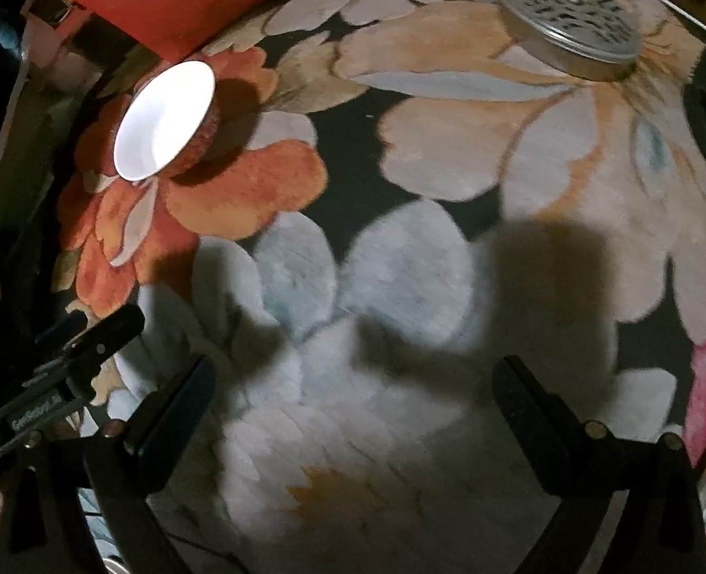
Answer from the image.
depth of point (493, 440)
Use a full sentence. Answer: From the lens, point (493, 440) is about 177 millimeters away.
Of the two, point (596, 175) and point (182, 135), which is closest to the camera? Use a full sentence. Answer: When point (596, 175) and point (182, 135) are compared by distance to the camera, the closer is point (596, 175).
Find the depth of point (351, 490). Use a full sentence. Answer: Along the camera's viewing axis, point (351, 490) is 195 millimeters out.
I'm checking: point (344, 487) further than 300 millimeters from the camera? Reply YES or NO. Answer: NO.
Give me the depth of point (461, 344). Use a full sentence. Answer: Looking through the camera, point (461, 344) is about 188 millimeters away.
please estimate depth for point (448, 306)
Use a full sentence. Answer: Looking through the camera, point (448, 306) is about 192 millimeters away.
